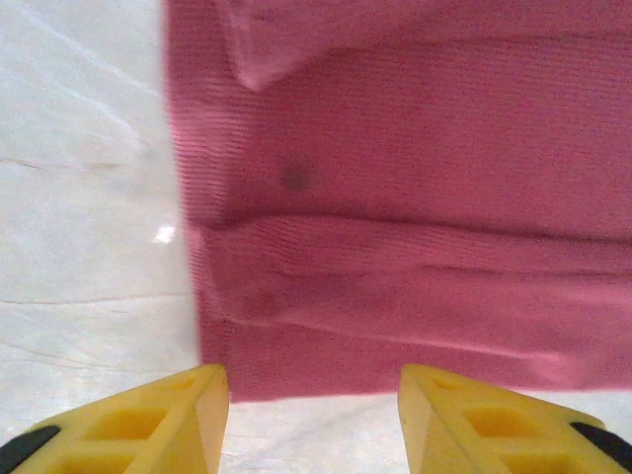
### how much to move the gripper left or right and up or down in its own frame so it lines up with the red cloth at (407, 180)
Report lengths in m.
Right: 0.030 m, then up: 0.035 m

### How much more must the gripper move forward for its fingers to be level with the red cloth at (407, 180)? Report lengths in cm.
About 5.1 cm

